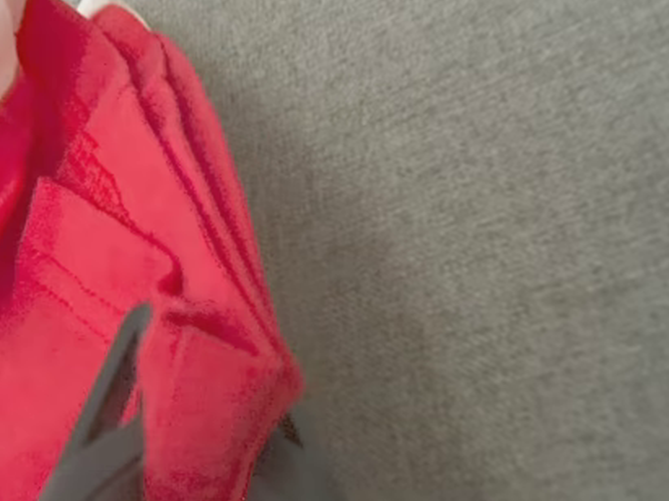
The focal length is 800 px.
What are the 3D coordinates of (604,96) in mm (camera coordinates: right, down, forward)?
(32, -19, 104)

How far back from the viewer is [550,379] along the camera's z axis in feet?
0.30

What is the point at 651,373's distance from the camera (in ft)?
0.29

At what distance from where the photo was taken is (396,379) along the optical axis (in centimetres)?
10.1

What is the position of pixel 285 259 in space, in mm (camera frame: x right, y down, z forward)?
(-7, 1, 118)

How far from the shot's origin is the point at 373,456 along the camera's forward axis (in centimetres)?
9.9

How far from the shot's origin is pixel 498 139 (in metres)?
0.11

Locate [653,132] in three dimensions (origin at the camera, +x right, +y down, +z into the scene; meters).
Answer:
(0.036, -0.013, 0.099)

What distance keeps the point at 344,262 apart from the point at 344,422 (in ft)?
0.07

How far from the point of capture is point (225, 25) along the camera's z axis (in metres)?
0.15

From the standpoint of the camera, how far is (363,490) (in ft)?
0.32

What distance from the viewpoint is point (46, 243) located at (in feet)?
0.46

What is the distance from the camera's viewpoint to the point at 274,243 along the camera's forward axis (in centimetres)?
12.2
